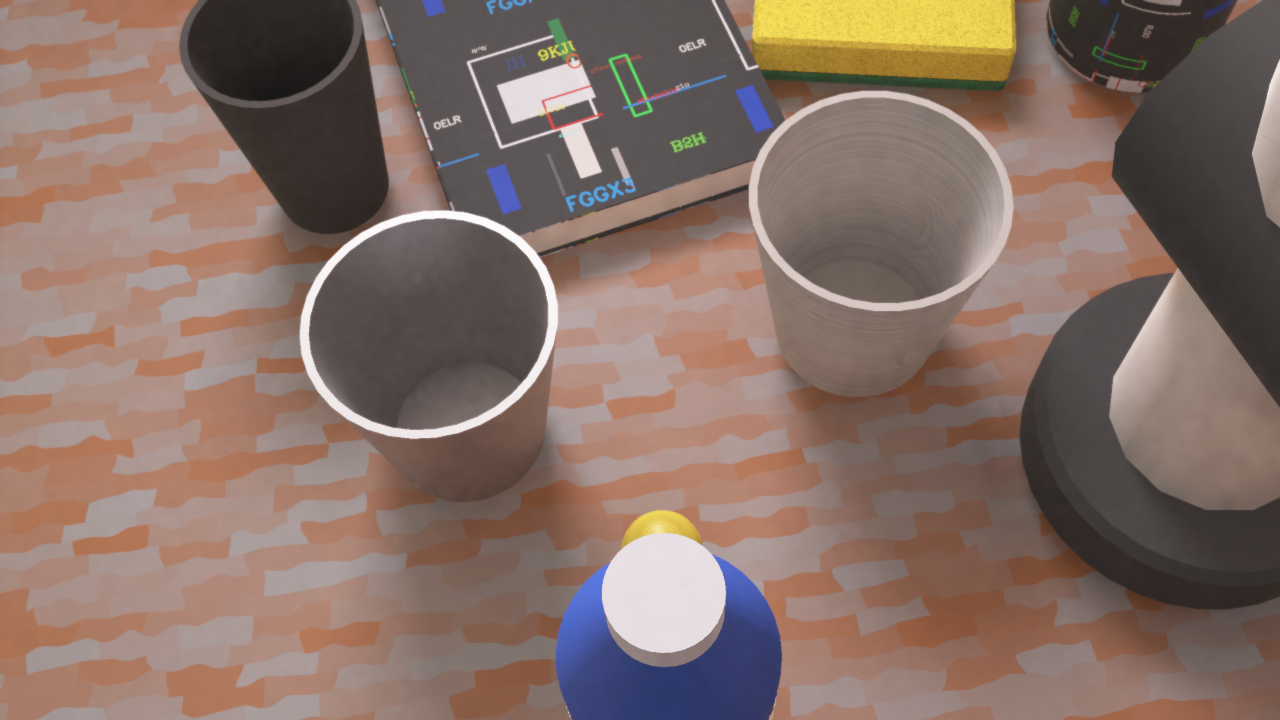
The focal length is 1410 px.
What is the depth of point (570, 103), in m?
0.609
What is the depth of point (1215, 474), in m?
0.477
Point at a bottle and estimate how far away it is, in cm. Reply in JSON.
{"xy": [669, 639], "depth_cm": 33.6}
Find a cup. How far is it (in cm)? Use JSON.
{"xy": [437, 349], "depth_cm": 56.2}
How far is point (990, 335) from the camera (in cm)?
57.4
